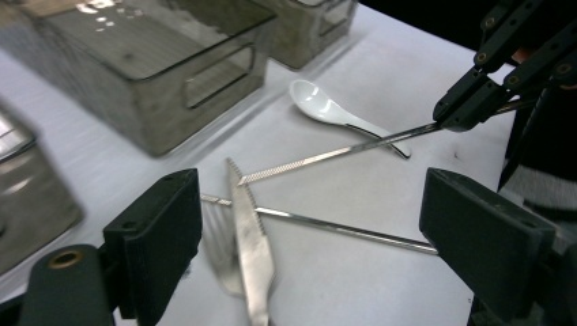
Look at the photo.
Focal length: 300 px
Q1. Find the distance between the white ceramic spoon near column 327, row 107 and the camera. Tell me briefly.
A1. Roughly 29.7 cm.

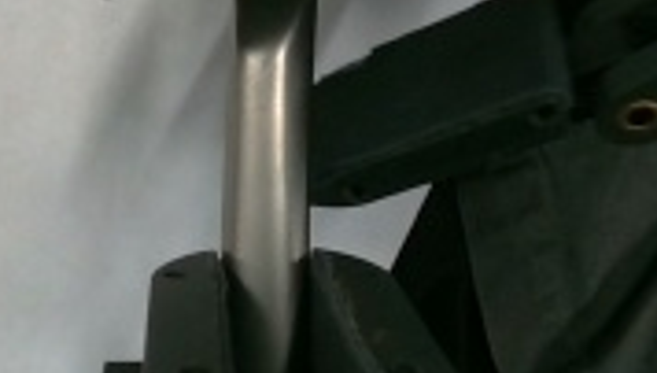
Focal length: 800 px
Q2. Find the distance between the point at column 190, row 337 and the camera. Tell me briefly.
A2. Roughly 7.5 cm.

